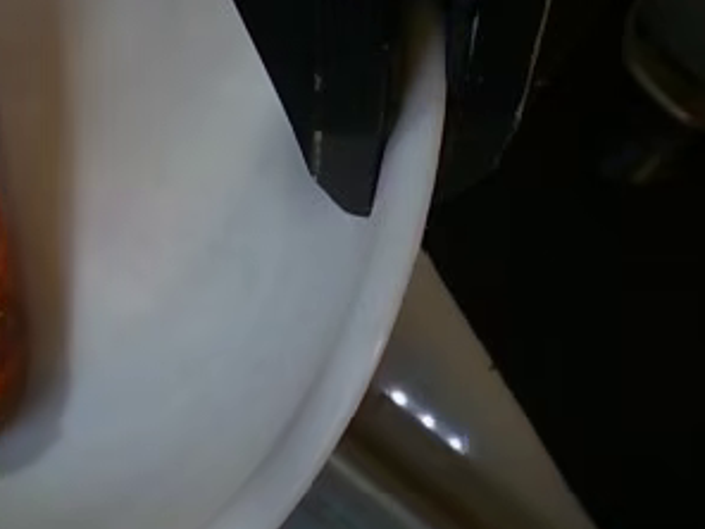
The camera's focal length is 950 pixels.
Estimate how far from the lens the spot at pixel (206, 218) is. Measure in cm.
13.4 cm
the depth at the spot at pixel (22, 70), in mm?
150 mm
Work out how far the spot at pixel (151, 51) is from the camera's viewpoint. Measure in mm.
142 mm
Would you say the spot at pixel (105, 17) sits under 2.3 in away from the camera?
no
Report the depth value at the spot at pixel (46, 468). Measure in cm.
13.5 cm
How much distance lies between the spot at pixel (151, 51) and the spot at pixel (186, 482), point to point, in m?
0.064 m
